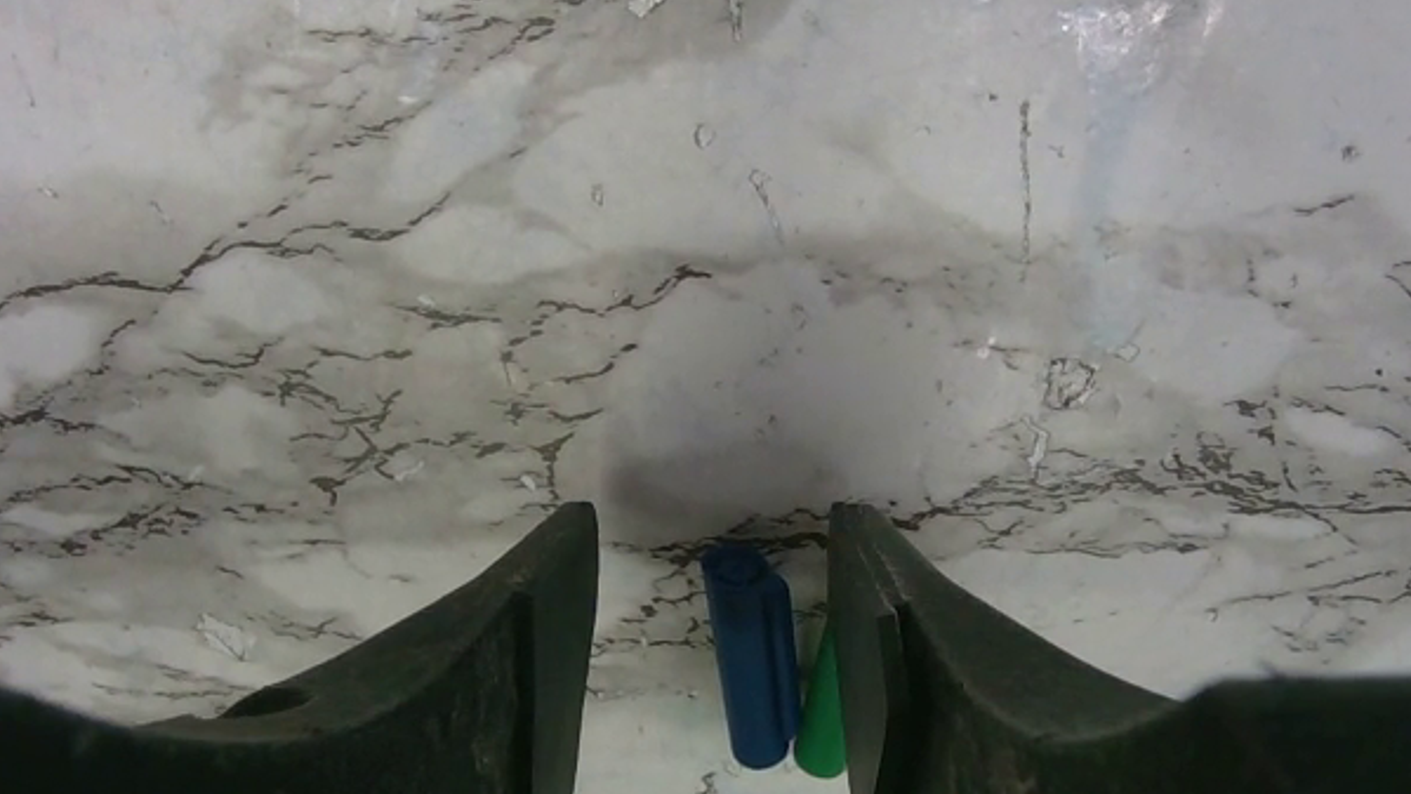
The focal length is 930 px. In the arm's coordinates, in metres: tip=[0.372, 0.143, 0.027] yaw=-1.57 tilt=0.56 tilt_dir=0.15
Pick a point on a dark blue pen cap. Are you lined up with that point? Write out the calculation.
Dark blue pen cap: at (747, 594)
Where the gripper would land: (720, 491)
Offset right in the image ≈ 0.005 m
Offset up in the image ≈ -0.014 m
Image right, in the arm's axes = (cos(yaw), sin(yaw)) = (cos(-1.57), sin(-1.57)) = (0.001, -1.000)
Image up, in the arm's axes = (-sin(yaw), cos(yaw)) = (1.000, 0.001)
Move = offset right × image right + offset up × image up = 0.005 × (0.001, -1.000) + (-0.014) × (1.000, 0.001) = (-0.014, -0.005) m
New position = tip + move = (0.372, 0.143) + (-0.014, -0.005) = (0.358, 0.138) m
Length of the move = √((-0.014)² + (-0.005)²) = 0.015 m
Lined up (within 0.02 m)? 0.015 < 0.02, so yes
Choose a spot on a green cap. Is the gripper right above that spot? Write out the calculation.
Green cap: at (823, 736)
Where the gripper would land: (720, 491)
Offset right in the image ≈ 0.019 m
Offset up in the image ≈ -0.043 m
Image right, in the arm's axes = (cos(yaw), sin(yaw)) = (cos(-1.57), sin(-1.57)) = (0.001, -1.000)
Image up, in the arm's axes = (-sin(yaw), cos(yaw)) = (1.000, 0.001)
Move = offset right × image right + offset up × image up = 0.019 × (0.001, -1.000) + (-0.043) × (1.000, 0.001) = (-0.043, -0.019) m
New position = tip + move = (0.372, 0.143) + (-0.043, -0.019) = (0.329, 0.124) m
Length of the move = √((-0.043)² + (-0.019)²) = 0.047 m
Lined up (within 0.02 m)? 0.047 ≥ 0.02, so no
